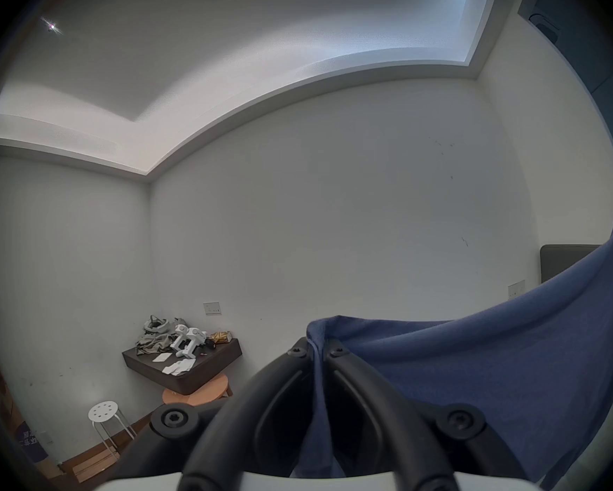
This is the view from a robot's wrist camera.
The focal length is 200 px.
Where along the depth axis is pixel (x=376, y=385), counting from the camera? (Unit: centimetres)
Depth: 6.0 centimetres.
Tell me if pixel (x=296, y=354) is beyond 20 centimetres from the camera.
No
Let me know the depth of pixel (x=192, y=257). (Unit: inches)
Close to 58.0 inches.
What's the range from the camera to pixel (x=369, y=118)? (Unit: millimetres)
Its depth is about 1085 millimetres.
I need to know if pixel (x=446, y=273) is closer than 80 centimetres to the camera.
No
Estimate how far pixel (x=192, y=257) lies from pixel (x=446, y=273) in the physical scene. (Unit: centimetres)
My estimate is 181.5 centimetres.
